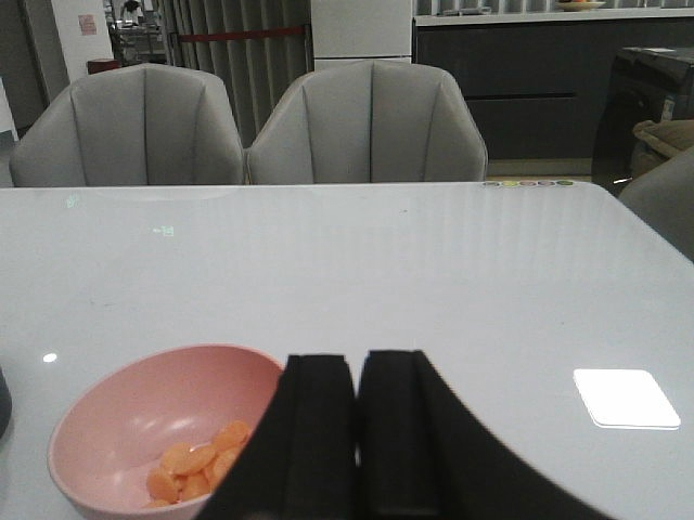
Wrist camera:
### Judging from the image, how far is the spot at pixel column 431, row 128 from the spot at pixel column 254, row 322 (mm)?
about 710mm

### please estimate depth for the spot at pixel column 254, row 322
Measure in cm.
about 50cm

